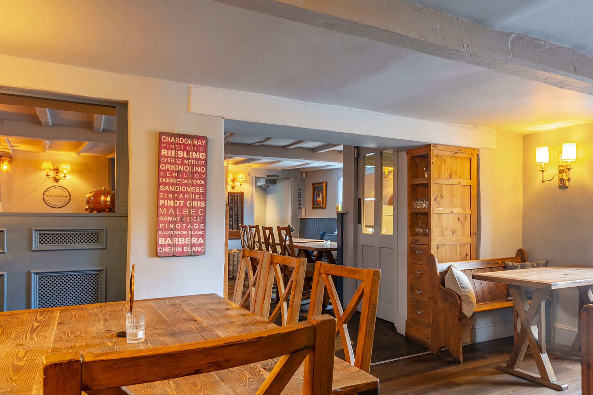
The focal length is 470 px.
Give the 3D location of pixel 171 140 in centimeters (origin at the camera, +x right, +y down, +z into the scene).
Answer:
(-82, -39, 345)

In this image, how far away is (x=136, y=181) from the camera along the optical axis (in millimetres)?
3380

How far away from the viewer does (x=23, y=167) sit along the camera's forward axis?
23.6ft

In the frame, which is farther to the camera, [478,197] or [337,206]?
[337,206]

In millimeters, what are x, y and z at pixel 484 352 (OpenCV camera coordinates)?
(1763, 1462, 4109)

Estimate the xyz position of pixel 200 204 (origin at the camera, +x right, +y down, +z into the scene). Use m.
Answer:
(-0.66, 0.06, 3.54)

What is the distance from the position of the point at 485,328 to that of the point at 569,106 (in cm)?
233

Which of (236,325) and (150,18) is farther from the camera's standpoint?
(150,18)

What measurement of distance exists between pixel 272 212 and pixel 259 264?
9.45 m

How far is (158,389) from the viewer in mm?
1281

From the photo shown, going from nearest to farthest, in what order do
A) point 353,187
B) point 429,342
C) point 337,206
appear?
point 429,342 < point 353,187 < point 337,206

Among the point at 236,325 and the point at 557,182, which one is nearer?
the point at 236,325

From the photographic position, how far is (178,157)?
137 inches

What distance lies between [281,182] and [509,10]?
32.7ft

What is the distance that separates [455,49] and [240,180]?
882cm

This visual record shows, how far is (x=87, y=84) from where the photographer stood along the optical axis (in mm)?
3340

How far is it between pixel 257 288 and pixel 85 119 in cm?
357

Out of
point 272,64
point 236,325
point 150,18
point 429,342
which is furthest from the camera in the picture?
point 429,342

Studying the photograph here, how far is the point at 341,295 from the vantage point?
21.2ft

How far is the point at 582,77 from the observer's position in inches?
96.0

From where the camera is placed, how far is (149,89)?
3.46 meters

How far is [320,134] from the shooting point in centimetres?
416

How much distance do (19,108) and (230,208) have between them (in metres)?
6.45
